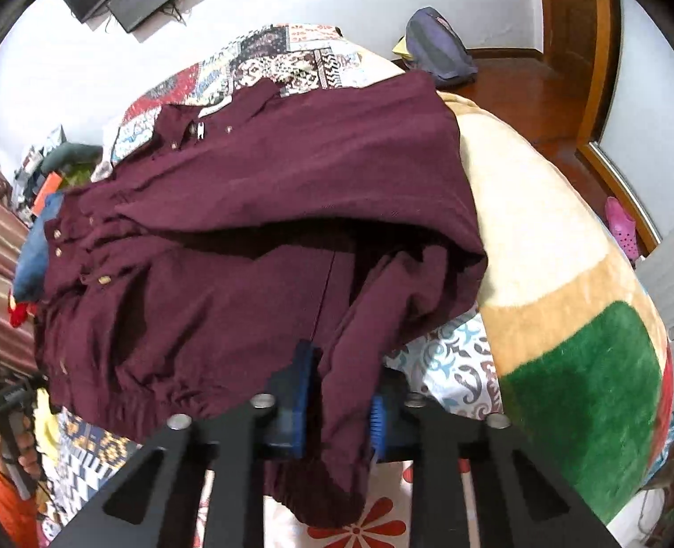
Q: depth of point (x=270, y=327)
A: 13.1 cm
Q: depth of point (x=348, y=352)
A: 9.9 cm
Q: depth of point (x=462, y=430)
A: 6.2 cm
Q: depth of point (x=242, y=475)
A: 4.6 cm
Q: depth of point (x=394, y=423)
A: 7.0 cm
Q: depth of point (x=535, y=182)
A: 17.0 cm
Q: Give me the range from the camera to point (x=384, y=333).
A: 10.2 cm
